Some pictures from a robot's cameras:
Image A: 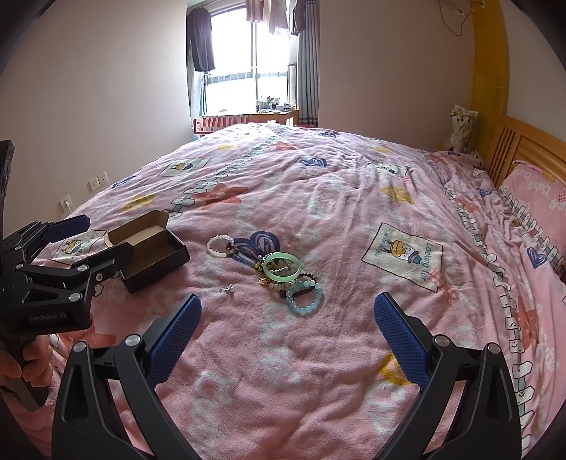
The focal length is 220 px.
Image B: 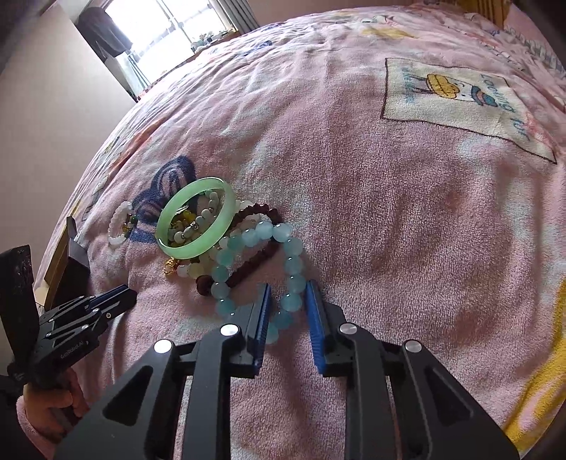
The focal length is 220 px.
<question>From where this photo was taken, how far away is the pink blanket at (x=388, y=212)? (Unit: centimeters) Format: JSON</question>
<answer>{"answer_cm": 10.7}</answer>
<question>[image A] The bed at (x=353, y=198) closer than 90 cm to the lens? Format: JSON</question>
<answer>{"answer": true}</answer>
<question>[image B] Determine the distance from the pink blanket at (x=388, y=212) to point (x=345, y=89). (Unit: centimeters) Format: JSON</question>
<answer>{"answer_cm": 13.9}</answer>
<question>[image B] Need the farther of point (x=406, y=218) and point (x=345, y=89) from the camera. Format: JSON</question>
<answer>{"answer": "point (x=345, y=89)"}</answer>
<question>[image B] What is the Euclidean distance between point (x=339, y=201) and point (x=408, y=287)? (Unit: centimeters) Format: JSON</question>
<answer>{"answer_cm": 6.2}</answer>
